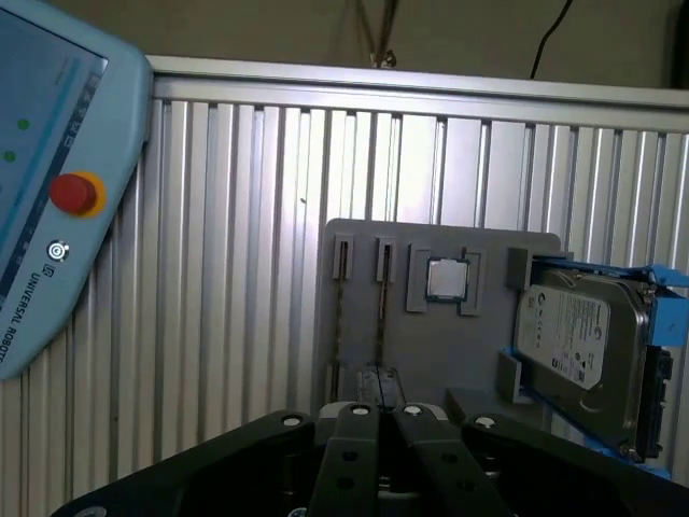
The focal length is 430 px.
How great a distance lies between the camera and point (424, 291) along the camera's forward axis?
363 millimetres

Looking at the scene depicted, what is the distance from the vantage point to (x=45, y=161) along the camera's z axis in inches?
13.29

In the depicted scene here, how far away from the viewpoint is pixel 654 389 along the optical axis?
9.02 inches

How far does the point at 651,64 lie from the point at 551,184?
0.98 metres

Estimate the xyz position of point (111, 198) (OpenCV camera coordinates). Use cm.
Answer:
(-18.8, -5.2, 33.9)

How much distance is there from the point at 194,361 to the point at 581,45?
1170 millimetres

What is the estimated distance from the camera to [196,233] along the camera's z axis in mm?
373

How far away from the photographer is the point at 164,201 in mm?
375

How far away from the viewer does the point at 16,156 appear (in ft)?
1.10

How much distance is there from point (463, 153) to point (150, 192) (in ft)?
0.91

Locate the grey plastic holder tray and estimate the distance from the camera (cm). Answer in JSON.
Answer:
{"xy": [463, 357], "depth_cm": 37.6}

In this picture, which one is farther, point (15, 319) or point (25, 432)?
point (25, 432)

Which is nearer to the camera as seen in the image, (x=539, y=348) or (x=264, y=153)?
(x=539, y=348)

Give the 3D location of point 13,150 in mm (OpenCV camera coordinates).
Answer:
(-266, -91, 337)

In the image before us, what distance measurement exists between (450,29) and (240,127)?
0.94 metres

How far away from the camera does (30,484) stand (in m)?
0.39

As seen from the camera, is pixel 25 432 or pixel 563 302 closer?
pixel 563 302

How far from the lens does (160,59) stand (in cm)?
36.0

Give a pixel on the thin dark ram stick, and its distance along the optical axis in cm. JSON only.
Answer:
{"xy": [382, 323], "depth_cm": 36.9}
